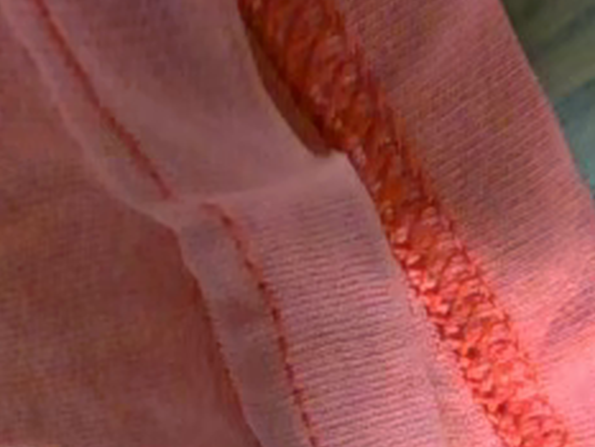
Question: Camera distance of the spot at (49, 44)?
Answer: Depth: 7.0 centimetres.

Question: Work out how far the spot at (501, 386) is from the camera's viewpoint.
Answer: That's 8.5 centimetres.

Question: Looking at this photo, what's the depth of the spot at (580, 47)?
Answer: The camera is 7.1 centimetres from the spot at (580, 47).

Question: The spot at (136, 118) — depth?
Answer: Close to 7.3 centimetres.

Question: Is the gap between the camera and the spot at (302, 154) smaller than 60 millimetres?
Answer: No.

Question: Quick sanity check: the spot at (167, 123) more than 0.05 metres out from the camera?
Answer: Yes.

